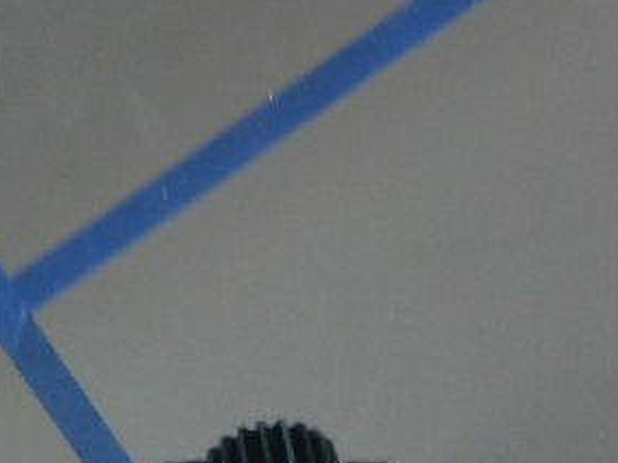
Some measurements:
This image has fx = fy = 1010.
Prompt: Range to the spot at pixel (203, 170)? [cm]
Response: About 24.6cm

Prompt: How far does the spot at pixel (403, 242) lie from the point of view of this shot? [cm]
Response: About 25.8cm

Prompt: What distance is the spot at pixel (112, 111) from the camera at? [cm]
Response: About 24.1cm

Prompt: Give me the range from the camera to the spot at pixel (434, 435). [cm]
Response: About 26.4cm

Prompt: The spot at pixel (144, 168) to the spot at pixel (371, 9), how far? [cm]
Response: About 6.8cm

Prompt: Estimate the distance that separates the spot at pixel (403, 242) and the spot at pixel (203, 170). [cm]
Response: About 5.3cm

